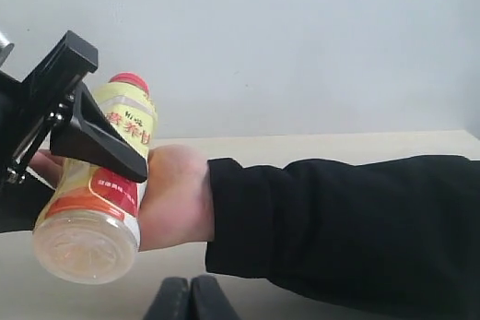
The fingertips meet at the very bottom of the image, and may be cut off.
the black sleeve at (333, 231) depth (from camera) ... 31.6 centimeters
the black sleeve at (333, 231) lateral offset from jaws ... right 10.4 centimeters
